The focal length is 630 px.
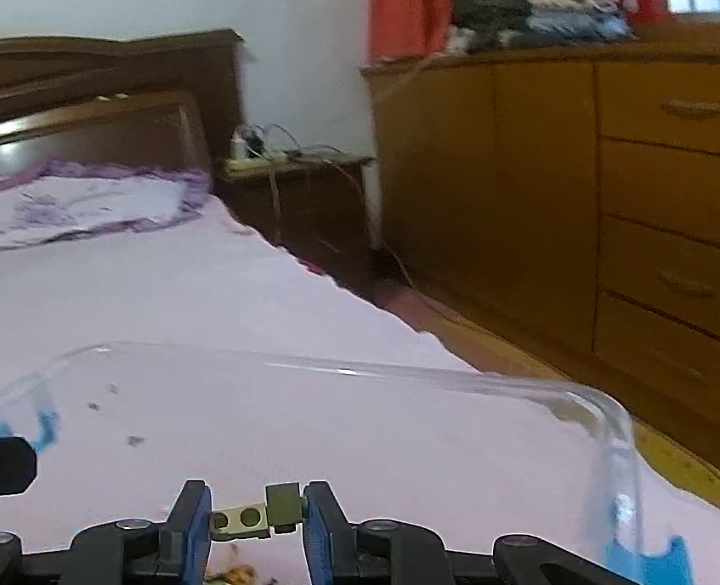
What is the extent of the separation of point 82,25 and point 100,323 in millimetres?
1471

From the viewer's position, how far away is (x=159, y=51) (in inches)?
73.86

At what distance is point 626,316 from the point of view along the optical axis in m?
1.307

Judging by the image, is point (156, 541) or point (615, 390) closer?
point (156, 541)

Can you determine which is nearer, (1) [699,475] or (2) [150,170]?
(1) [699,475]

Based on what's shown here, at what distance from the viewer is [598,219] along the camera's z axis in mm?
1334

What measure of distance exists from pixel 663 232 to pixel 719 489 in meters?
0.519

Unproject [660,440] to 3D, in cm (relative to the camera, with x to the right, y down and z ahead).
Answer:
(67.2, 30.6, 125.8)

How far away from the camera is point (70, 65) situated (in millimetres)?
1773

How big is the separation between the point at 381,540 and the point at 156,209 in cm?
161.2

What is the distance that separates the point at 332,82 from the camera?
7.152 feet

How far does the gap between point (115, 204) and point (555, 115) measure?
1.141 metres

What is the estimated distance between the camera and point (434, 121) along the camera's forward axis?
186.7 centimetres

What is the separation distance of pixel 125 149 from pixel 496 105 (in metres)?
1.096

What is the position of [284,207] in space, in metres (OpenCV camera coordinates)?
(-0.213, -0.245, 1.796)

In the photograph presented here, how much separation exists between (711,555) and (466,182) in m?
1.540

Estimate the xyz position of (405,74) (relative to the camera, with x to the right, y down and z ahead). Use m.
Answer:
(0.161, -0.703, 1.965)

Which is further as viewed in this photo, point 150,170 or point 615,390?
point 150,170

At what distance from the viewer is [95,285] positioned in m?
0.980

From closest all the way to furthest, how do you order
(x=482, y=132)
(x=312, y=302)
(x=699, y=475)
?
(x=312, y=302), (x=699, y=475), (x=482, y=132)

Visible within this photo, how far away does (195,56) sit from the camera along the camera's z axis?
1.931 m

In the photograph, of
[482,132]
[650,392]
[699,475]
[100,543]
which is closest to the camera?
[100,543]

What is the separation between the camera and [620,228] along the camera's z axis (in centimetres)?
127.4
